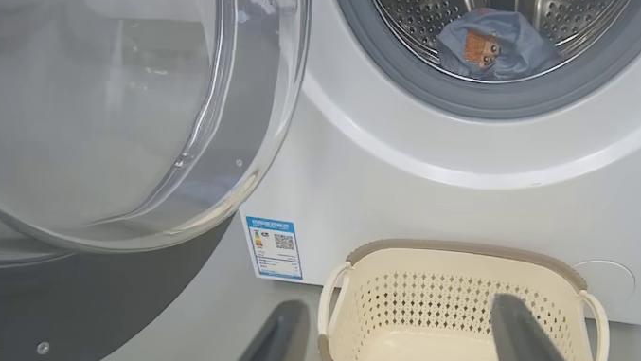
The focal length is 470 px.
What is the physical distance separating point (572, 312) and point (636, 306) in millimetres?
79

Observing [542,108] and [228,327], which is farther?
[228,327]

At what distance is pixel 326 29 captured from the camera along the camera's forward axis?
1.551 feet

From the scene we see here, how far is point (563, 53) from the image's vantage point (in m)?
0.468

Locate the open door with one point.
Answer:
(44,88)

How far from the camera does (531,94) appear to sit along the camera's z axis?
434 mm

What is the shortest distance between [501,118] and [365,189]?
0.177 metres

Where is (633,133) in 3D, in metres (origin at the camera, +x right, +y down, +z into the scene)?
(0.305, -0.049, 0.411)

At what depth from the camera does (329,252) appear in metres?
0.612

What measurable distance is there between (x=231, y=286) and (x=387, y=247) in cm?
25.9

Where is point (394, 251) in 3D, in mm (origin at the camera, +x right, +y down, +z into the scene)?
(87, 83, 535)

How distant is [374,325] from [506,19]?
403 millimetres

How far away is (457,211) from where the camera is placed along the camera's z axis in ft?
1.706

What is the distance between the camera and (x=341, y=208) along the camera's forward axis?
0.571m

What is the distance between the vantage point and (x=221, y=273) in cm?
70.3

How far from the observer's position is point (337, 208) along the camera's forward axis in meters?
0.572

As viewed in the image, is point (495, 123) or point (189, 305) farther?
point (189, 305)

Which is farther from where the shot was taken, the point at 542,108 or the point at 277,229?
the point at 277,229
